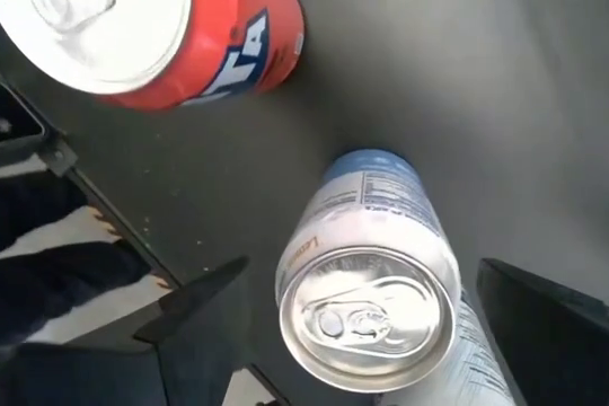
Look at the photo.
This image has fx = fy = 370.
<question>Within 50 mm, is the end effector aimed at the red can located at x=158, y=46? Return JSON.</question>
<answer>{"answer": false}</answer>
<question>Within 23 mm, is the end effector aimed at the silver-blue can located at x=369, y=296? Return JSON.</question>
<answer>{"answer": true}</answer>
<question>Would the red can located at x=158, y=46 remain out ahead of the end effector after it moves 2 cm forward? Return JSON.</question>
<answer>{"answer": false}</answer>
